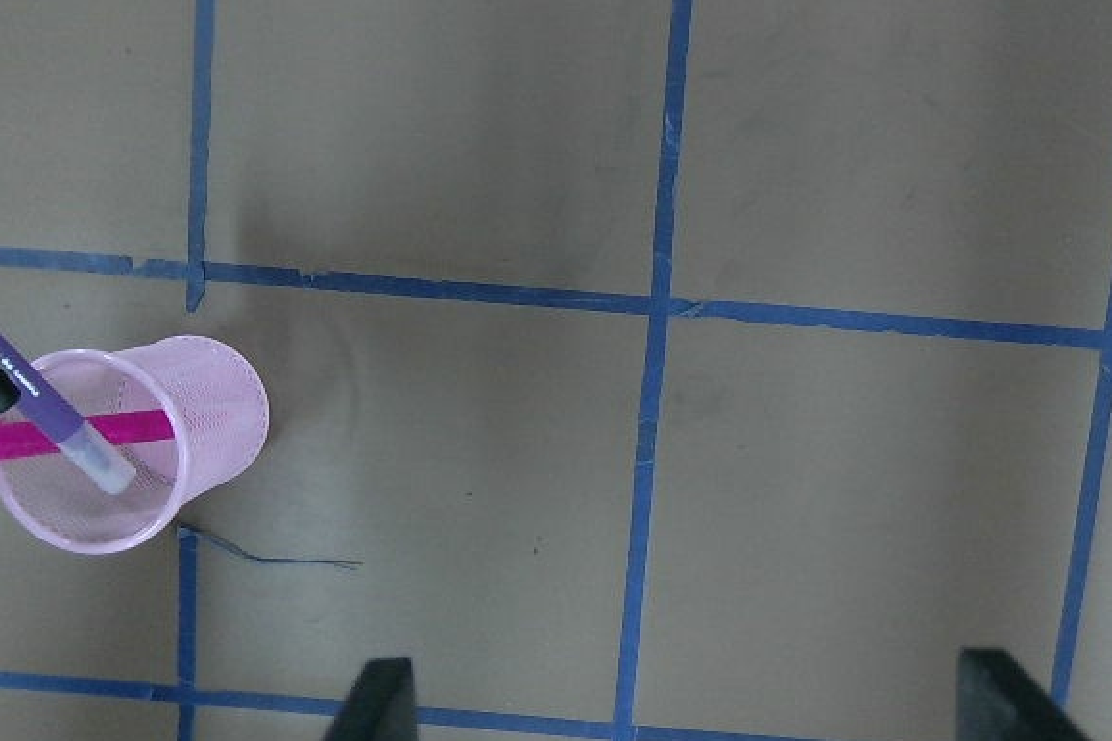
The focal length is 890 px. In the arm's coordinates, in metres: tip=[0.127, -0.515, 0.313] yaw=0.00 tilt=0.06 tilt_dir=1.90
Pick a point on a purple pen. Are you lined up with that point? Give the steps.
Purple pen: at (41, 404)
Going straight down, the gripper lands at: (651, 426)
Offset right in the picture ~ -0.241 m
Offset up in the picture ~ 0.033 m
Picture right, in the arm's axes = (cos(yaw), sin(yaw)) = (cos(0.00), sin(0.00)) = (1.000, 0.000)
Picture up, in the arm's axes = (-sin(yaw), cos(yaw)) = (0.000, 1.000)
Move = offset right * picture right + offset up * picture up = -0.241 * (1.000, 0.000) + 0.033 * (0.000, 1.000) = (-0.241, 0.033) m
Goal = tip + move = (0.127, -0.515) + (-0.241, 0.033) = (-0.114, -0.482) m
Length of the move = sqrt((-0.241)**2 + 0.033**2) = 0.243 m
Lined up (within 0.02 m)? 0.243 >= 0.02, so no
